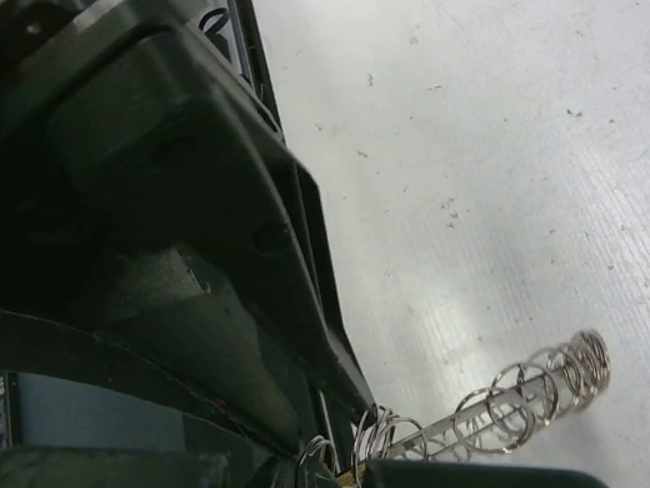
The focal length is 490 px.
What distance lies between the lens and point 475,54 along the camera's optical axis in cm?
36.6

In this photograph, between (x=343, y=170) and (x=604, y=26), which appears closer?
(x=604, y=26)

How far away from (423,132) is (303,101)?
0.122m

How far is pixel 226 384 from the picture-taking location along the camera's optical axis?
0.120 meters

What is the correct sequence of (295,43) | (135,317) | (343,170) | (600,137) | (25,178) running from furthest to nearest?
(295,43)
(343,170)
(600,137)
(135,317)
(25,178)

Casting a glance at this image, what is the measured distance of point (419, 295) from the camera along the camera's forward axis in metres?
0.351

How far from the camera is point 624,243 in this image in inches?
11.66

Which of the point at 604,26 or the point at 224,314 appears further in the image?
the point at 604,26

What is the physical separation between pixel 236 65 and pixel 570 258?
0.345 metres

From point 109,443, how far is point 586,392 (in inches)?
16.19

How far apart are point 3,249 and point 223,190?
4.5 centimetres

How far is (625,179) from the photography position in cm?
30.3

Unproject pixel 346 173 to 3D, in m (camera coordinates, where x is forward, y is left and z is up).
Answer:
(0.402, -0.017, 0.057)

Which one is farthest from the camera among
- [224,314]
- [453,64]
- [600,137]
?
[453,64]

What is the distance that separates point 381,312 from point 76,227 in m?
0.285

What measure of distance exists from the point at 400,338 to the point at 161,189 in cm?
29.6

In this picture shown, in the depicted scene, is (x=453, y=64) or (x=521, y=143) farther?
(x=453, y=64)

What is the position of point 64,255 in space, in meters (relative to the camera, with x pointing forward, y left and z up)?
(0.100, 0.055, -0.003)

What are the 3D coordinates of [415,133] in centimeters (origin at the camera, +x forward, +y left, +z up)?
(37.8, -6.9, 8.4)

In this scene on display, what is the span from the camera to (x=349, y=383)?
0.126m

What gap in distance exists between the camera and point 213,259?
8.9 cm

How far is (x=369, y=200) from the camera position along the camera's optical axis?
387 millimetres

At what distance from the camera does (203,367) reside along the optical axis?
115 mm
